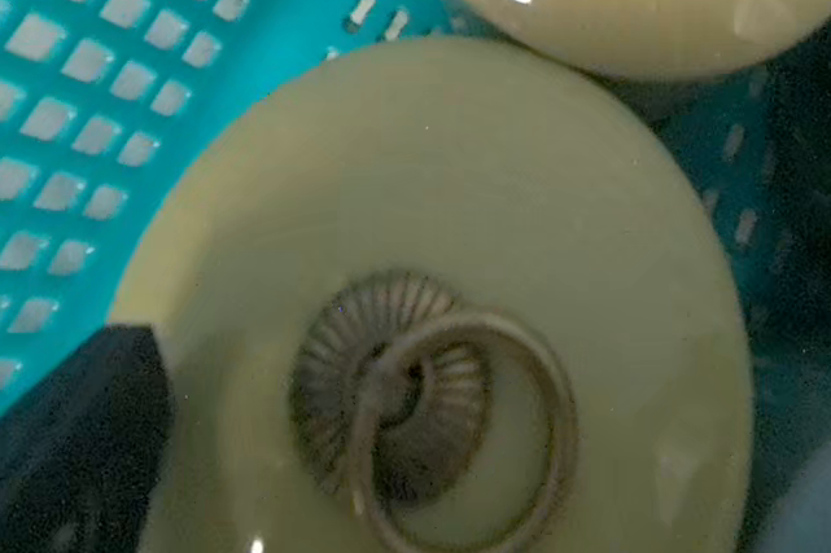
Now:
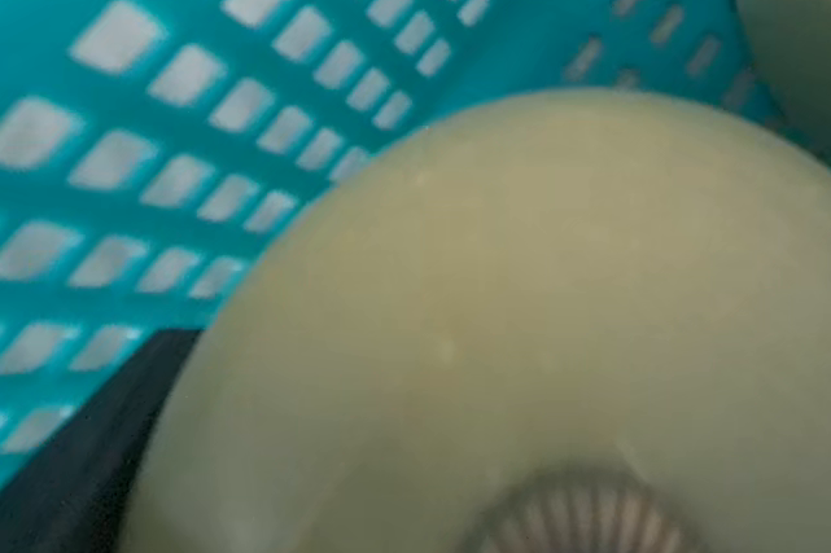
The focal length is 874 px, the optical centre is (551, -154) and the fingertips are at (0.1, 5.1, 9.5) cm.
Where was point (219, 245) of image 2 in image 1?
out of view
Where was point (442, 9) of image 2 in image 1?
[158, 56]
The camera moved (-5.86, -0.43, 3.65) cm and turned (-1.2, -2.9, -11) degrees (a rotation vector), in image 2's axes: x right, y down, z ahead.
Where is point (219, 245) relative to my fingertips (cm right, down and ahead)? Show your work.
In image 1: out of view, so can't triangulate
Depth by eye ≈ 12.4 cm
Right of the camera ≈ -4.7 cm
Down from the camera ≈ 5.3 cm
From the fingertips = (right, down, depth) − fingertips = (-4.7, 5.3, 12.4) − (0.1, 5.1, 9.5) = (-4.8, 0.2, 2.9) cm
If I closed now, would that point be between the fingertips? no
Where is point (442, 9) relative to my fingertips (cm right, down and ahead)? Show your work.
In image 1: (158, 56)
Lens distortion: small
Without the rotation = (158, 56) rotated by (1.2, 2.9, 11) degrees = (181, -40)
Shift in x = 181 − 442 = -261 px
Pixels from centre = 181 − 551 = -370 px
Depth = (focal length × move right − pixels from centre × move ahead) / shift = (874 × (-5.86) − (-370) × 3.65) / (-261) = (-5121.64 − (-1350.5)) / (-261) = -3771.14 / (-261) = 14.4 cm
Right of the camera ≈ -1.8 cm
Down from the camera ≈ 2.5 cm
From the fingertips = (right, down, depth) − fingertips = (-1.8, 2.5, 14.4) − (0.1, 5.1, 9.5) = (-1.9, -2.6, 4.9) cm
If I closed now, would that point be between the fingertips? no
